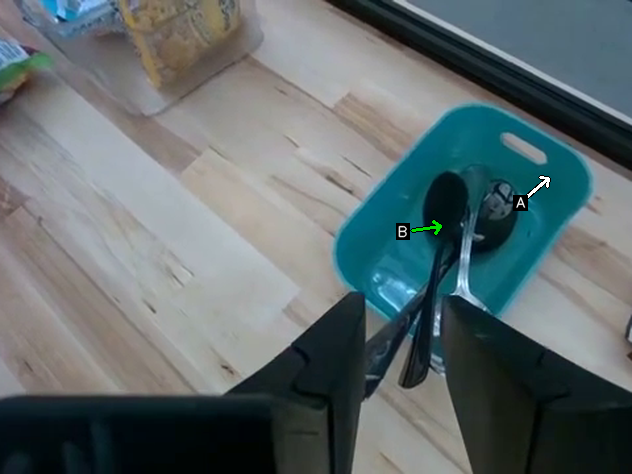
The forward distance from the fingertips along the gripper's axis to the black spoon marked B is 183 millimetres.
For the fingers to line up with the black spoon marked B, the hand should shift 41 millimetres to the right.
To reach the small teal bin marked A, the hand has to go right.
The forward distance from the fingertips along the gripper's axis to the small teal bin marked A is 189 millimetres.
